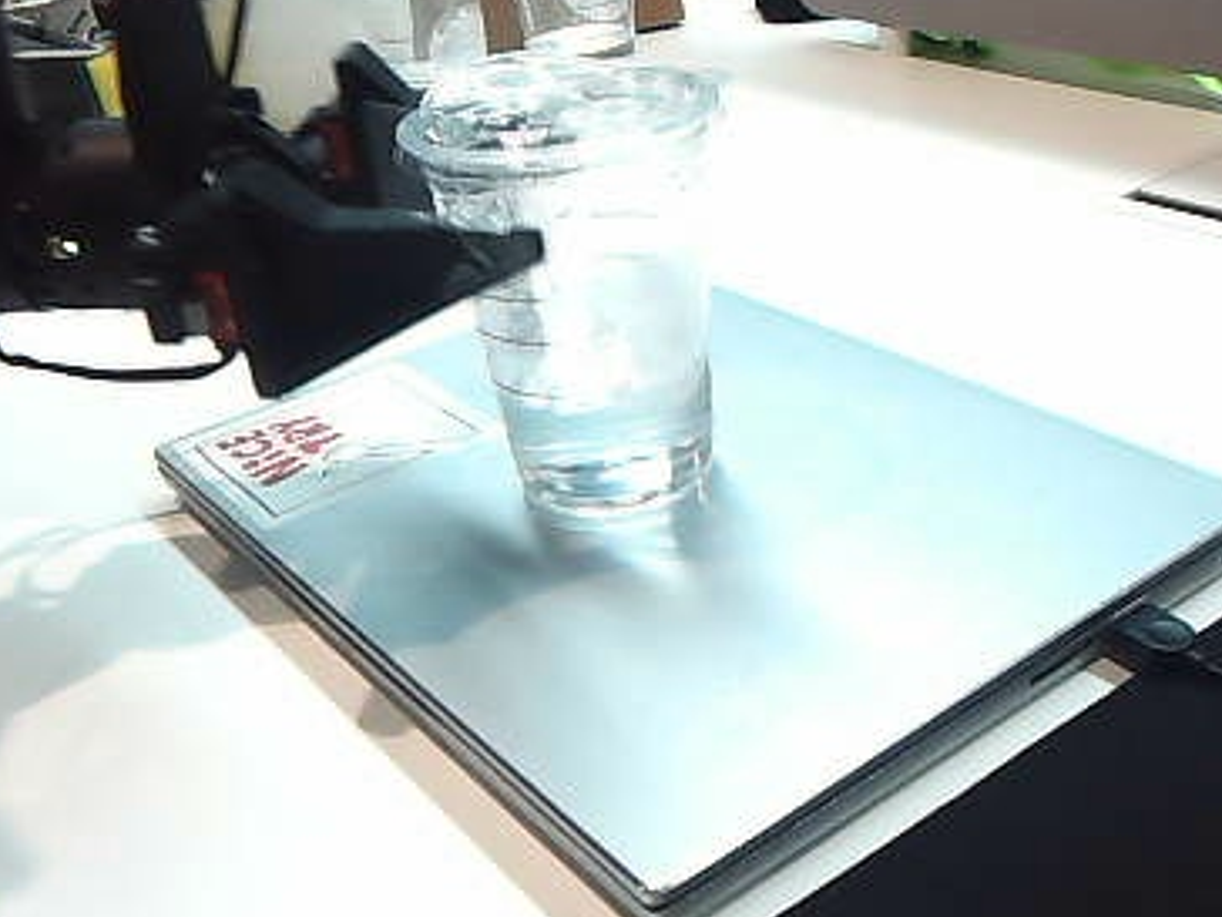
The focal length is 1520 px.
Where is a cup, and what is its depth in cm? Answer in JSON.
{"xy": [582, 156], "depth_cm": 41.0}
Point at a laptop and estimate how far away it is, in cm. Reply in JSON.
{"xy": [686, 693], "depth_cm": 39.1}
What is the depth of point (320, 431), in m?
0.540
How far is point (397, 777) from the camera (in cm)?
39.9
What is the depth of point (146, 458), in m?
0.580
